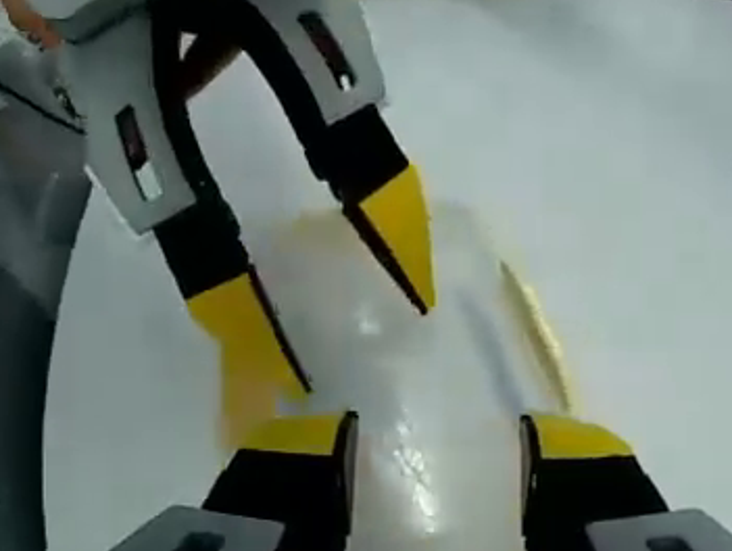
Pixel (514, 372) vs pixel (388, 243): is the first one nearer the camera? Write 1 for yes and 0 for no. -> 0
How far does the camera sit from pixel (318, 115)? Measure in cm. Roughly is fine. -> 12
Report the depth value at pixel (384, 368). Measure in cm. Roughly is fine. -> 23
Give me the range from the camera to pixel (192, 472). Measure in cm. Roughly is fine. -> 21
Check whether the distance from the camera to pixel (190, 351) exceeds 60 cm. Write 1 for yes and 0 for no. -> 0
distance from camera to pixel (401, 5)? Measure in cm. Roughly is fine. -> 53
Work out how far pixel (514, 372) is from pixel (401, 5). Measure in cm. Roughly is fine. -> 53
